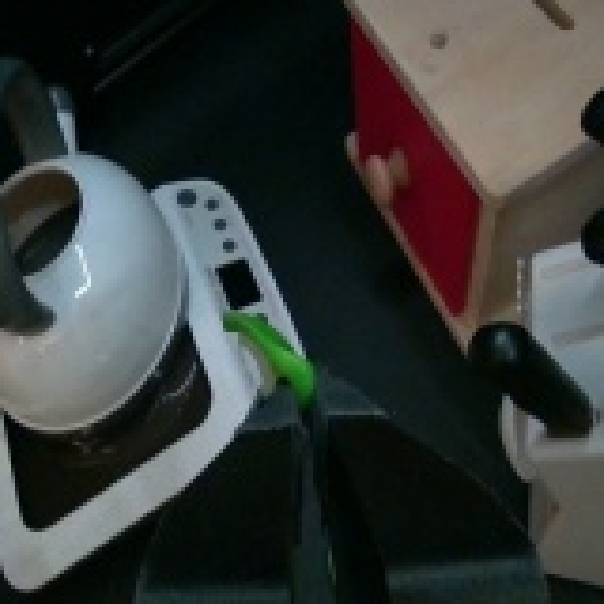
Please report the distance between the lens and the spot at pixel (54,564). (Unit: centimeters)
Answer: 29.2cm
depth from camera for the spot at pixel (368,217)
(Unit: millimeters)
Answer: 404mm
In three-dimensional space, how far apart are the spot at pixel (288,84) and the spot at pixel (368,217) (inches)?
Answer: 5.1in
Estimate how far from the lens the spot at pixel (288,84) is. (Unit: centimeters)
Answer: 48.3cm
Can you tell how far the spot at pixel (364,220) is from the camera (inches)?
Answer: 15.8in
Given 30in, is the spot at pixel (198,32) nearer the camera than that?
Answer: yes
